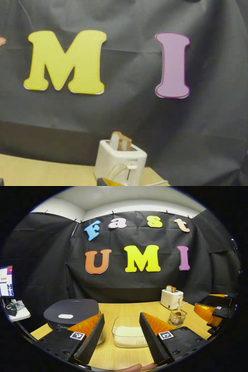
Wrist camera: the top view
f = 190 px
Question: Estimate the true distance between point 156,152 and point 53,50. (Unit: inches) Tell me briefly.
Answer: roughly 27.1 in

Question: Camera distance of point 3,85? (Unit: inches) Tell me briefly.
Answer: It's about 29.5 in away.

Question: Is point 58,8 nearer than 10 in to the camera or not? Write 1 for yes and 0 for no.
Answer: 0

